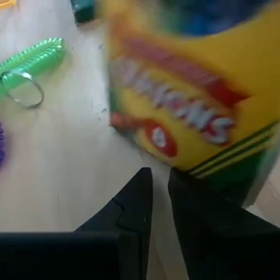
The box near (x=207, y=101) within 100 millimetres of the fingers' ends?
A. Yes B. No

A.

